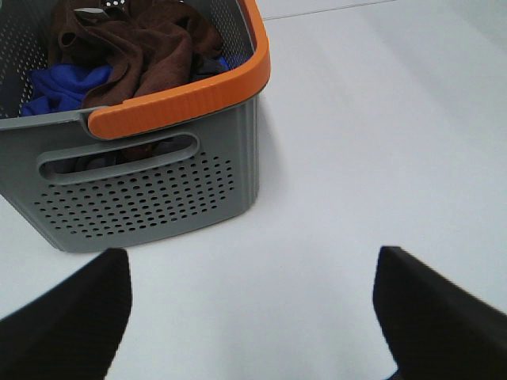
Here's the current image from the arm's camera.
Would the dark brown towel near (x=148, y=41) be too far away for the gripper fingertips to reach if they can move at most 30 cm in a straight line?
Yes.
Horizontal direction for moving the blue cloth near (x=62, y=85) to the grey basket near (x=200, y=185)? (left/right)
Right.
To reach the grey basket near (x=200, y=185), which vertical direction in the picture must the blue cloth near (x=62, y=85) travel?
Down.
